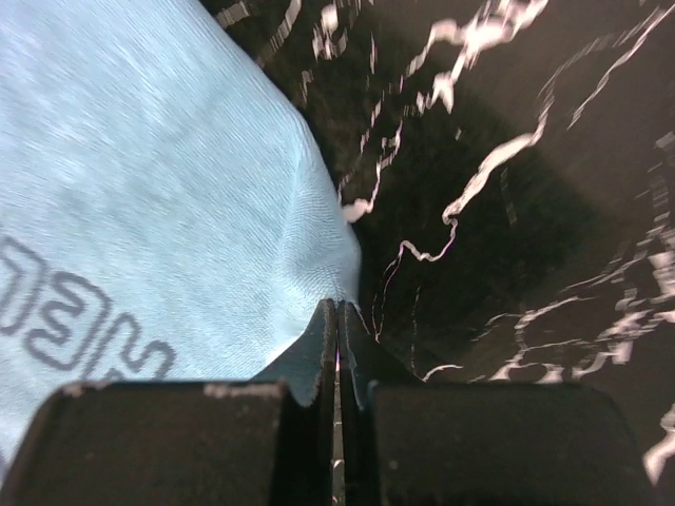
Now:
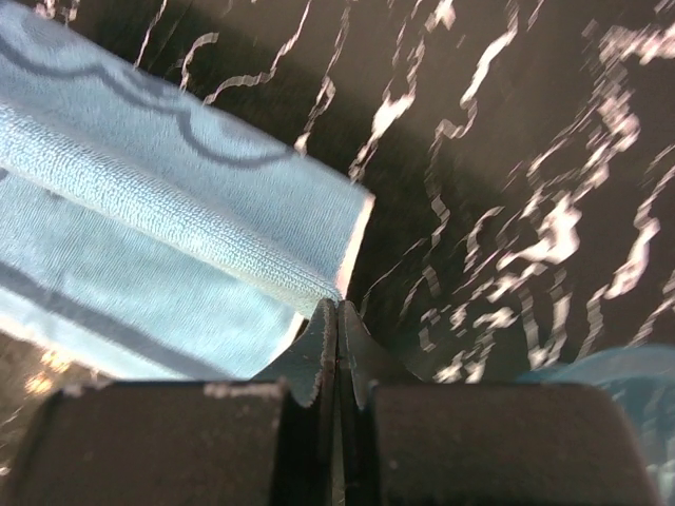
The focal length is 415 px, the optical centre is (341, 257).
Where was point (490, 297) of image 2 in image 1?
hidden
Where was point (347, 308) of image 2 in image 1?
on the gripper
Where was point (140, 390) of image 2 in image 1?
on the gripper
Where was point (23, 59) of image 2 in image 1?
out of view
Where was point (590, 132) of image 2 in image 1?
[623, 290]
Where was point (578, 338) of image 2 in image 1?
out of view
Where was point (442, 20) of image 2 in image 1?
[438, 100]
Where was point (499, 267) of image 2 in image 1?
hidden
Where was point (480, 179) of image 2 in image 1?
[443, 322]
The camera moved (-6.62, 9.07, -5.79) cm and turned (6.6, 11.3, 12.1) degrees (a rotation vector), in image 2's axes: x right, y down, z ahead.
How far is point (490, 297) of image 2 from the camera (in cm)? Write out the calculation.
In image 1: hidden, so can't triangulate
Depth ≈ 24.7 cm
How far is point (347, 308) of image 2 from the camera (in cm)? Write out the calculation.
In image 1: it moves with the camera, so can't triangulate
Depth ≈ 13.4 cm
